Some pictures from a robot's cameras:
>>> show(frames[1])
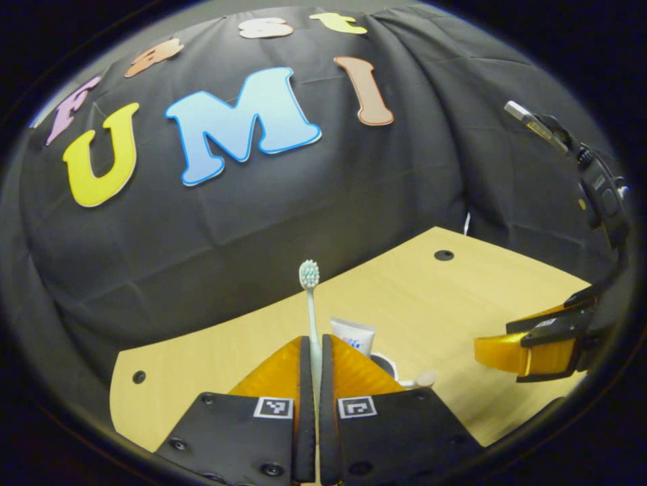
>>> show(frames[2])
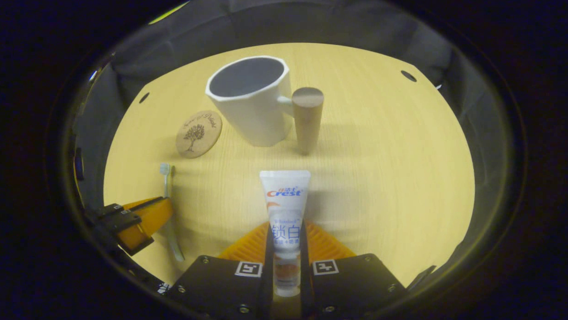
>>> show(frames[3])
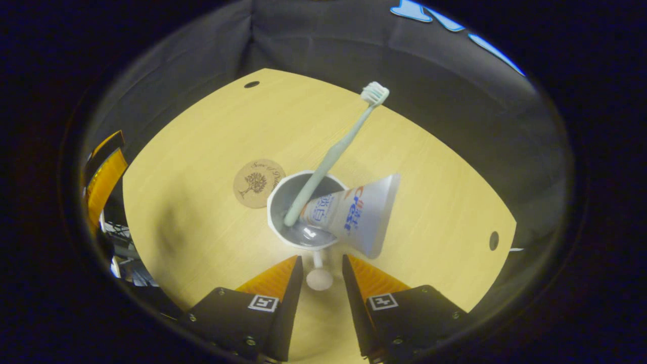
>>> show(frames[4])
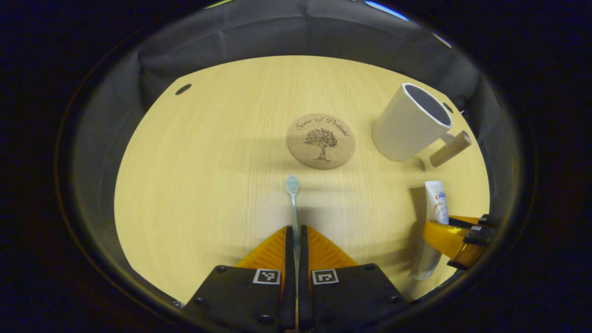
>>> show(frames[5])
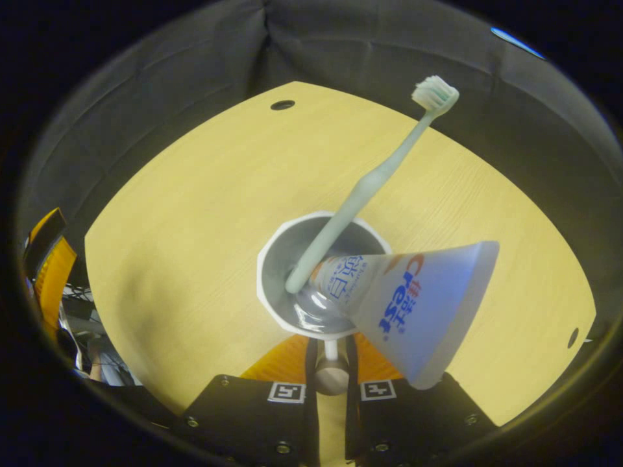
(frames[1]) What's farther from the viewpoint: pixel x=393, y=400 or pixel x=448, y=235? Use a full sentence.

In terms of distance to the camera, between pixel x=393, y=400 and pixel x=448, y=235 the larger belongs to pixel x=448, y=235.

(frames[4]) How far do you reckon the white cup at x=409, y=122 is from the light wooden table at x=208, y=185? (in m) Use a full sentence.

Measured point to point, the white cup at x=409, y=122 and the light wooden table at x=208, y=185 are 0.252 m apart.

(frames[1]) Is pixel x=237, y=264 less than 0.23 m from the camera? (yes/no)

No

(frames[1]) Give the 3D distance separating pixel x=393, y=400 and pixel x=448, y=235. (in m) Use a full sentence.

The straight-line distance between pixel x=393, y=400 and pixel x=448, y=235 is 0.685 m.

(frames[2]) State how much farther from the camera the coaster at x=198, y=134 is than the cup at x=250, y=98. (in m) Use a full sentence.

The extra depth of the coaster at x=198, y=134 over the cup at x=250, y=98 is 0.103 m.

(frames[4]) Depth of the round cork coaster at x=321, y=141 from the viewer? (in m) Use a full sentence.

The round cork coaster at x=321, y=141 is at a depth of 0.189 m.

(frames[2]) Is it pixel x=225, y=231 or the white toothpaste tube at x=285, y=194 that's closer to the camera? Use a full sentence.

Between pixel x=225, y=231 and the white toothpaste tube at x=285, y=194, the lens is nearest to the white toothpaste tube at x=285, y=194.

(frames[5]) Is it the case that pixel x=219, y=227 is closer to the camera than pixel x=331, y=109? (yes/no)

Yes

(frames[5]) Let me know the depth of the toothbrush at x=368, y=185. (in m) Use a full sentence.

The toothbrush at x=368, y=185 sits 0.098 m from the camera.

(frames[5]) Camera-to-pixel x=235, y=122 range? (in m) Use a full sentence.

Pixel x=235, y=122 is at a depth of 0.421 m.

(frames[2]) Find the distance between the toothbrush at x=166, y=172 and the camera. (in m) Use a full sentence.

The toothbrush at x=166, y=172 appears at a camera distance of 0.182 m.

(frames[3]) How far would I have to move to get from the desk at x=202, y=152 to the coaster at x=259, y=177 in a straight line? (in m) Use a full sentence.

From the desk at x=202, y=152 to the coaster at x=259, y=177 it is 0.184 m.

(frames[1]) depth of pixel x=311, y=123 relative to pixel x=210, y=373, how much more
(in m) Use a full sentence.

The depth gap between pixel x=210, y=373 and the farther pixel x=311, y=123 is 0.122 m.

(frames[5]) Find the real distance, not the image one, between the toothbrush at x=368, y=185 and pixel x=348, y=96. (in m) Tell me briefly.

Straight-line distance, the toothbrush at x=368, y=185 to pixel x=348, y=96: 0.490 m.

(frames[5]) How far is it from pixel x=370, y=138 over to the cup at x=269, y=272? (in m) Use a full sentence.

The Euclidean distance from pixel x=370, y=138 to the cup at x=269, y=272 measures 0.341 m.

